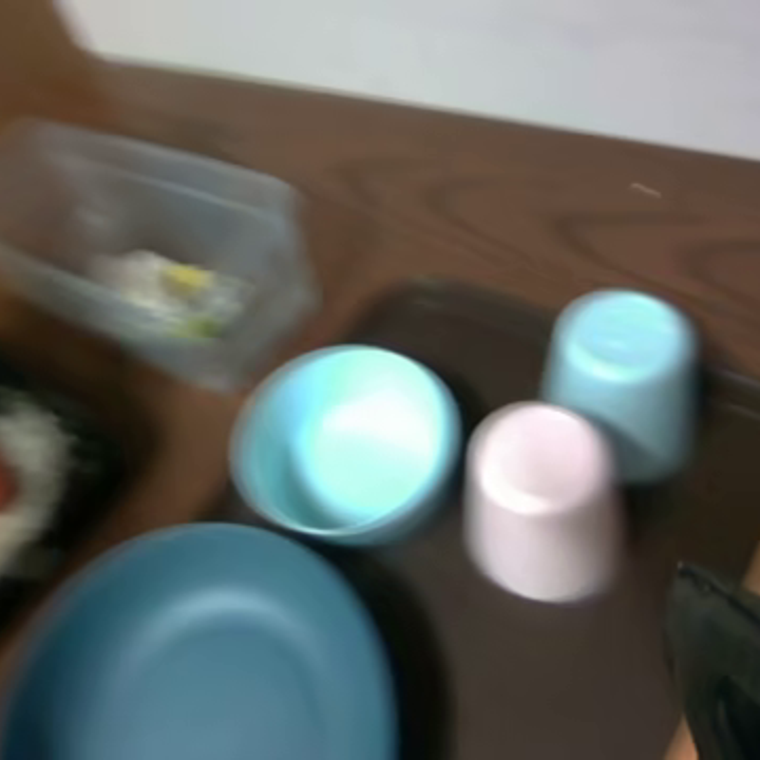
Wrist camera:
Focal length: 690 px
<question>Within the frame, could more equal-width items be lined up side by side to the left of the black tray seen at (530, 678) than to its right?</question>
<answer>yes</answer>
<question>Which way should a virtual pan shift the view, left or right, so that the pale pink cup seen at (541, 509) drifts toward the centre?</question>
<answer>right</answer>
